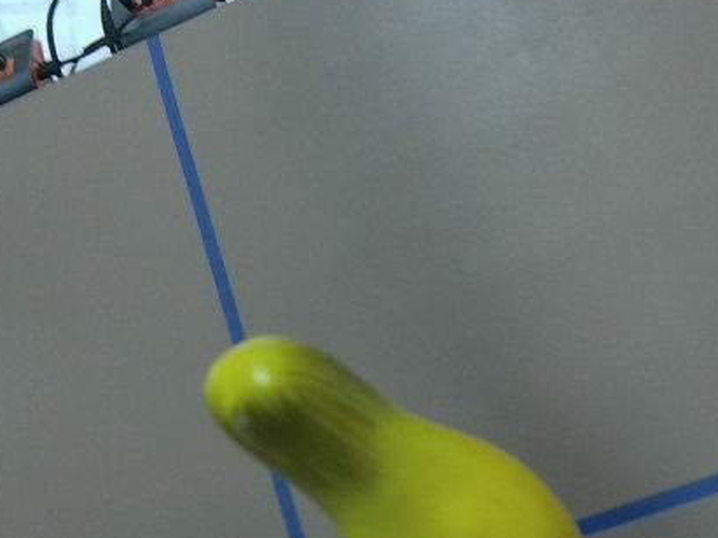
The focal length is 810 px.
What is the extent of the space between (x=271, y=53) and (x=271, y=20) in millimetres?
23

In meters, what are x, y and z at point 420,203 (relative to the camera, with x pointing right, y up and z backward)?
(0.039, 0.042, -0.513)

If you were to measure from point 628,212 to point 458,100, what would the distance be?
0.128 meters

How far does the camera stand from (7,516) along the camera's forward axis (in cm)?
57.5

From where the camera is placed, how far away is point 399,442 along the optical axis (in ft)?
0.400

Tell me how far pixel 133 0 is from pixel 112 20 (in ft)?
0.073

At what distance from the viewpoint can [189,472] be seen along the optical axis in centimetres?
54.2

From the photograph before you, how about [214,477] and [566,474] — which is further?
[214,477]

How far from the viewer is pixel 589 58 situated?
19.29 inches

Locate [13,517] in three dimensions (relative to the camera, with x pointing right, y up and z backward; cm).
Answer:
(-23.3, -16.8, -57.4)

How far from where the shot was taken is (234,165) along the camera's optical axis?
55.0 centimetres

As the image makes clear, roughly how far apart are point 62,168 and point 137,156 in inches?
2.30

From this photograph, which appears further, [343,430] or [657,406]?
[657,406]

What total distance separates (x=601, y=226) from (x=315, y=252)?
0.601 feet

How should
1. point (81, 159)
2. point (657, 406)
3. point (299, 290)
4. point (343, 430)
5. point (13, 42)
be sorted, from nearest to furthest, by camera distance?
point (343, 430) < point (657, 406) < point (299, 290) < point (81, 159) < point (13, 42)

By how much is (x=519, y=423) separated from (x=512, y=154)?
6.53 inches

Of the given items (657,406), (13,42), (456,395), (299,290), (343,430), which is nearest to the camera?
(343,430)

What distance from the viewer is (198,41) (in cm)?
56.3

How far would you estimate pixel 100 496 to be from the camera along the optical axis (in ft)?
1.830

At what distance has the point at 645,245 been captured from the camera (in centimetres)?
47.4

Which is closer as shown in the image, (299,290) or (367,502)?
(367,502)

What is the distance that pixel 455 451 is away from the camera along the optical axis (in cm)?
12.4

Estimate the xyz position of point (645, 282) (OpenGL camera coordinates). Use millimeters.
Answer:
(171, -8, -472)
